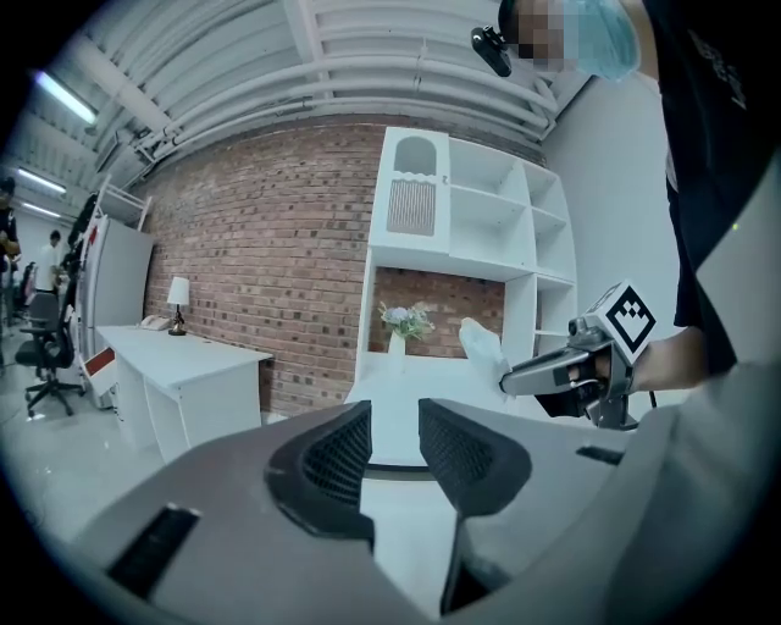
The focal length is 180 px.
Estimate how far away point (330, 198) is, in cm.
98.4
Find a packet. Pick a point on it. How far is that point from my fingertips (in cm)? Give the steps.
Where the fingertips would meet: pixel (405, 395), depth ≈ 11.0 cm
Packet: pixel (482, 342), depth ≈ 20.9 cm
Ahead = object depth − fingertip depth = 20.9 − 11.0 = 9.9 cm
Right of the fingertips ≈ 10.1 cm
Down from the fingertips ≈ -1.5 cm
Total distance = √(ahead² + right² + down²) = √(9.9² + 10.1² + (-1.5)²) = 14.2 cm
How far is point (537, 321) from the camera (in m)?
0.942
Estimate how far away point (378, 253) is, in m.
0.731
